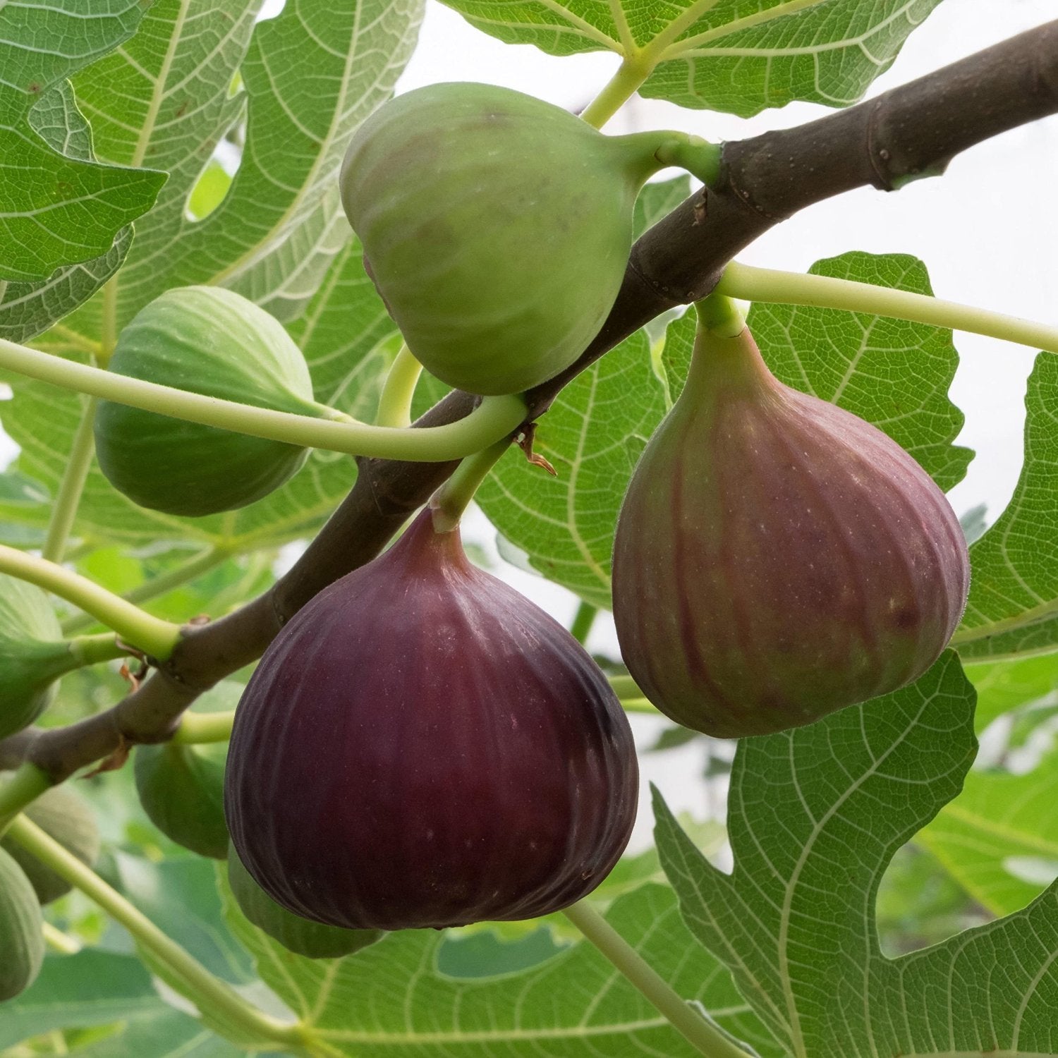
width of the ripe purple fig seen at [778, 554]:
5 cm
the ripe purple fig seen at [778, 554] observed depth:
28 cm
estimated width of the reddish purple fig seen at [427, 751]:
5 cm
